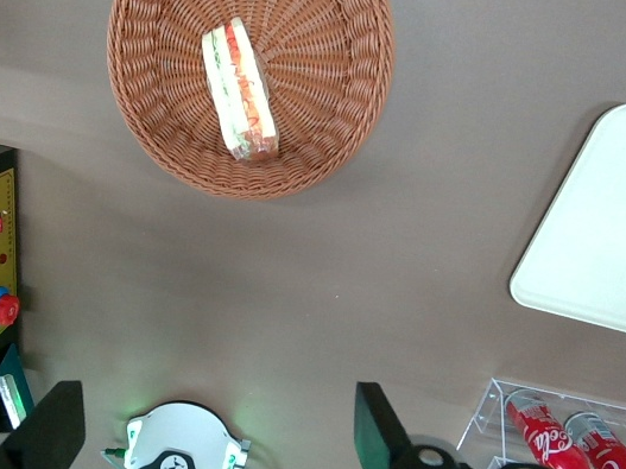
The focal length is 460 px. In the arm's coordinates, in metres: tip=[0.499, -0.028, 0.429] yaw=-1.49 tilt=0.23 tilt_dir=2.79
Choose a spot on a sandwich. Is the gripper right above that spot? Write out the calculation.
Sandwich: at (240, 90)
Where the gripper would land: (279, 156)
Gap right in the picture ≈ -0.035 m
Gap up in the picture ≈ 0.079 m
Picture right, in the arm's axes = (cos(yaw), sin(yaw)) = (cos(-1.49), sin(-1.49)) = (0.081, -0.997)
Picture up, in the arm's axes = (-sin(yaw), cos(yaw)) = (0.997, 0.081)
Move = gap right * picture right + gap up * picture up = -0.035 * (0.081, -0.997) + 0.079 * (0.997, 0.081) = (0.076, 0.041) m
Target = tip + move = (0.499, -0.028) + (0.076, 0.041) = (0.575, 0.013) m
Length of the move = sqrt(0.076^2 + 0.041^2) = 0.086 m
Lined up (within 0.02 m)? 0.086 >= 0.02, so no
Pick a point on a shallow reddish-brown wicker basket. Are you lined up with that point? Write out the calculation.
Shallow reddish-brown wicker basket: at (159, 128)
Where the gripper would land: (279, 156)
Gap right in the picture ≈ -0.136 m
Gap up in the picture ≈ 0.034 m
Picture right, in the arm's axes = (cos(yaw), sin(yaw)) = (cos(-1.49), sin(-1.49)) = (0.081, -0.997)
Picture up, in the arm's axes = (-sin(yaw), cos(yaw)) = (0.997, 0.081)
Move = gap right * picture right + gap up * picture up = -0.136 * (0.081, -0.997) + 0.034 * (0.997, 0.081) = (0.023, 0.138) m
Target = tip + move = (0.499, -0.028) + (0.023, 0.138) = (0.522, 0.110) m
Length of the move = sqrt(0.023^2 + 0.138^2) = 0.140 m
Lined up (within 0.02 m)? 0.140 >= 0.02, so no
